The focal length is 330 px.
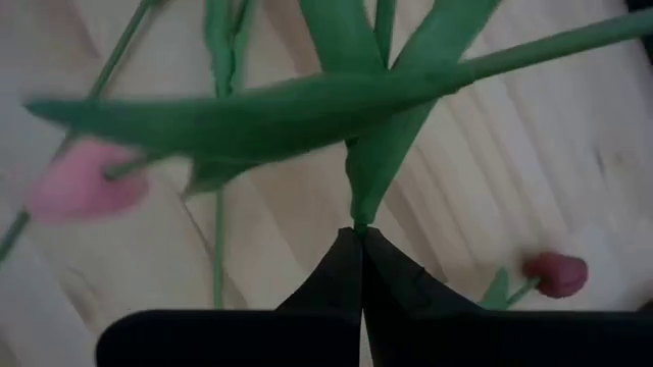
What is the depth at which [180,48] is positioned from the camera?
217 millimetres

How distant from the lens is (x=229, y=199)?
0.224m

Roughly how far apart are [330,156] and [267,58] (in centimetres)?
8.0

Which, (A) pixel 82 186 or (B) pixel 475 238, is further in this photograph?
(B) pixel 475 238

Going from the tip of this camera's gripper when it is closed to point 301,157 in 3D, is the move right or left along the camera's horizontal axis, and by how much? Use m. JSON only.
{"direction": "left", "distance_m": 0.030}

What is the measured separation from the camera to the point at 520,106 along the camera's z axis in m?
0.258

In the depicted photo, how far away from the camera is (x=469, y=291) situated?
0.254 metres

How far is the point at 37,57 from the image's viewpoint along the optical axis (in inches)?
8.02

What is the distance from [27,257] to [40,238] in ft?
0.047

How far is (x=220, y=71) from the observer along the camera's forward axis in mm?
221

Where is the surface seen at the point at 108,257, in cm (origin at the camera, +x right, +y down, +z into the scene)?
(-14.4, 4.8, 21.3)

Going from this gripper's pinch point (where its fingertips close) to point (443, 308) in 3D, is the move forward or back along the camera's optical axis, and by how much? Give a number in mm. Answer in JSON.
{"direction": "back", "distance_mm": 52}

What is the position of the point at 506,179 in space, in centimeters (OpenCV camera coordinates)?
(13.9, -0.4, 25.7)

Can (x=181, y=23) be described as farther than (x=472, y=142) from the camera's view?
No

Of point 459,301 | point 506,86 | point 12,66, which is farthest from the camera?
point 506,86

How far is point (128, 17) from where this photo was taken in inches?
8.33

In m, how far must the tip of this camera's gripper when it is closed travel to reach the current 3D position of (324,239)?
0.129

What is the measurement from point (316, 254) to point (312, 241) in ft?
0.033

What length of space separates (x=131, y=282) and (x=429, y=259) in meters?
0.209

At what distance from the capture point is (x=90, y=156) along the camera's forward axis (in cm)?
20.7

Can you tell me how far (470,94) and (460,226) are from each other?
0.335 feet

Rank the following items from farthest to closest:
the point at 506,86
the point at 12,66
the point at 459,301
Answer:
the point at 506,86 → the point at 12,66 → the point at 459,301

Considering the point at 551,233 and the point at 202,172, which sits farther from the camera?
the point at 551,233

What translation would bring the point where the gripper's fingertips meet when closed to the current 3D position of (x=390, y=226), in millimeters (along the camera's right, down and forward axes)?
(34, 13, 134)

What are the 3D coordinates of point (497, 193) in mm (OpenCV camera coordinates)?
(131, 7, 256)

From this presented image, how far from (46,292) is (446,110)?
299 mm

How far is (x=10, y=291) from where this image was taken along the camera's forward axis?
204 mm
